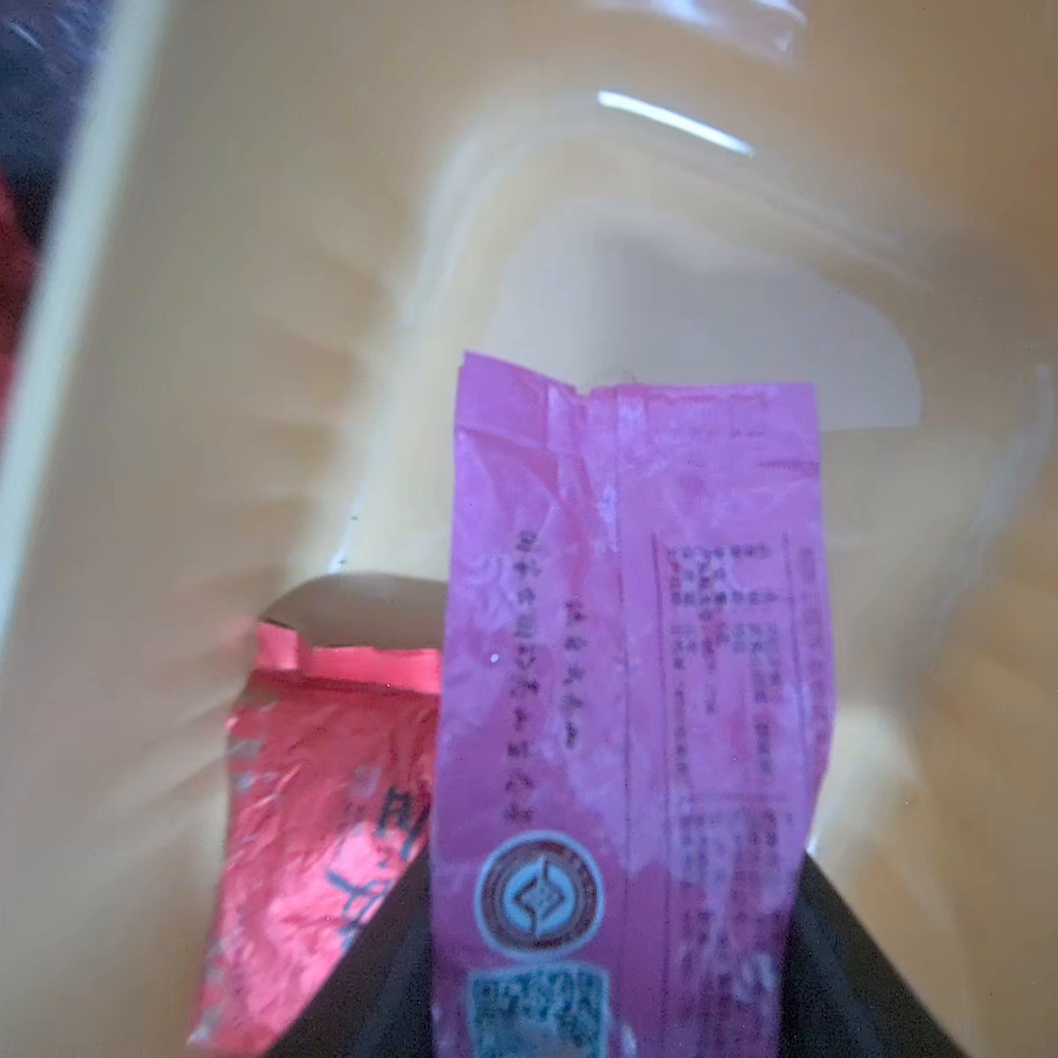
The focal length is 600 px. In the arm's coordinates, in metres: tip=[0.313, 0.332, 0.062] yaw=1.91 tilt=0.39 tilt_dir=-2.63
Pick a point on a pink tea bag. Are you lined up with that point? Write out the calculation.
Pink tea bag: at (629, 641)
Spot straight below the gripper: (610, 859)
Error right in the picture ≈ 0.003 m
Error up in the picture ≈ 0.039 m
Picture right, in the arm's axes = (cos(yaw), sin(yaw)) = (cos(1.91), sin(1.91)) = (-0.333, 0.943)
Picture up, in the arm's axes = (-sin(yaw), cos(yaw)) = (-0.943, -0.333)
Move = error right · picture right + error up · picture up = 0.003 · (-0.333, 0.943) + 0.039 · (-0.943, -0.333) = (-0.038, -0.010) m
Goal = tip + move = (0.313, 0.332) + (-0.038, -0.010) = (0.275, 0.322) m
Distance to move = √((-0.038)² + (-0.010)²) = 0.039 m
Lined up (within 0.02 m)? 0.039 ≥ 0.02, so no
